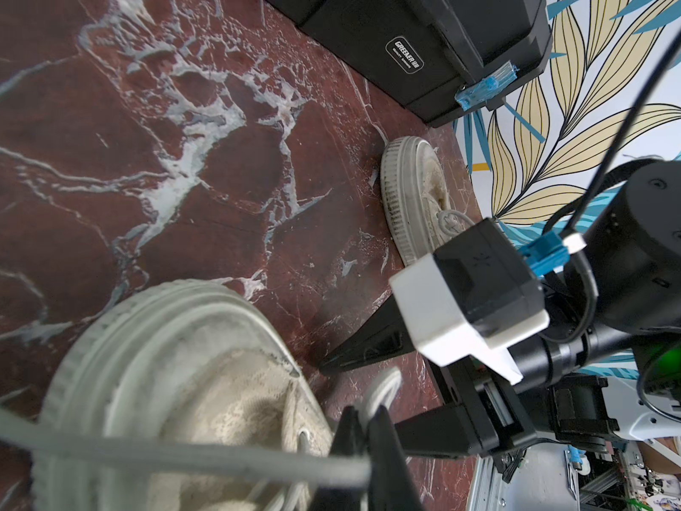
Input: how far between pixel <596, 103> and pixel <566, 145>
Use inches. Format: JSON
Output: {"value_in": 2.9}
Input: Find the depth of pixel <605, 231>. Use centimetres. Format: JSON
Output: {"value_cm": 12.6}
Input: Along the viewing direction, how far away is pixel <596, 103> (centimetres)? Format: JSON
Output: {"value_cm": 47.7}
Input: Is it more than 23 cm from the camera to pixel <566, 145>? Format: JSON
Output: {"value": true}
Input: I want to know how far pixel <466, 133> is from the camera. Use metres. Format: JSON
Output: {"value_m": 0.622}
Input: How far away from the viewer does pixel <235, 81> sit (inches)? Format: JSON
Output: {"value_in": 8.2}
